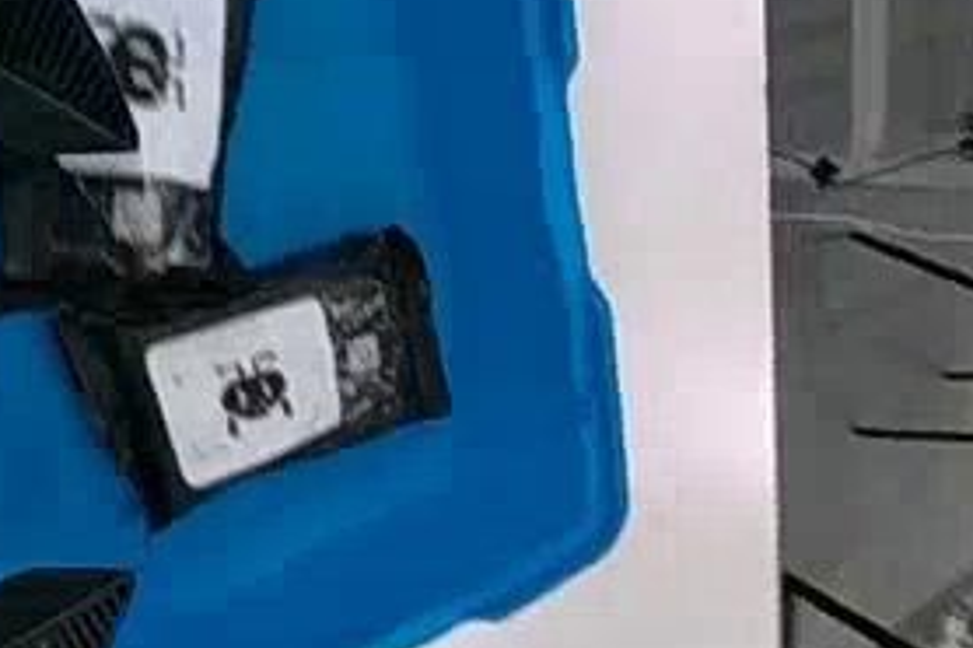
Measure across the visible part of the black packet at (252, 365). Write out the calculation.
Real size ~ 13.4 cm
Endpoints: (100, 423), (428, 300)
Size in the image = sqrt((428 - 100)**2 + (423 - 300)**2) = 350 px
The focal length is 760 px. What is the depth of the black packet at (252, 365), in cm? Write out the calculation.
Distance from the camera = focal length * real size / size in the image = 760 * 13.4 / 350 = 29.1 cm
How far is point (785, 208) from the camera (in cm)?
160.7
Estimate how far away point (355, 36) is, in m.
0.292
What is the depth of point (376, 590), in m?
0.323
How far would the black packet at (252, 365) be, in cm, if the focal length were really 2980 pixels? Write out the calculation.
Distance from the camera = focal length * real size / size in the image = 2980 * 13.4 / 350 = 114.1 cm
